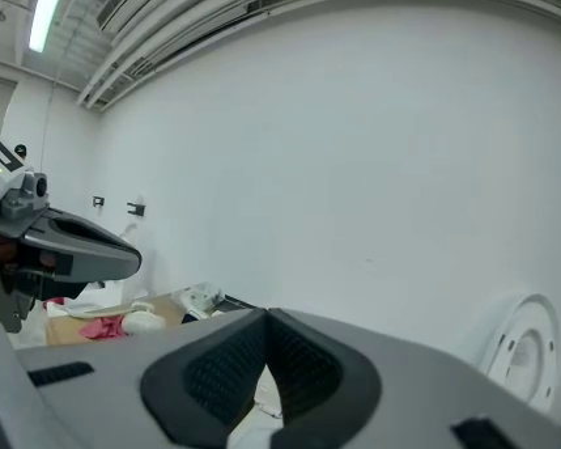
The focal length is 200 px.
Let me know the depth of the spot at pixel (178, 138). Around 52 in.
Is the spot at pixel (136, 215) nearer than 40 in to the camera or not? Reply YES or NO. NO.
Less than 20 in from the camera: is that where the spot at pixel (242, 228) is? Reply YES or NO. NO.
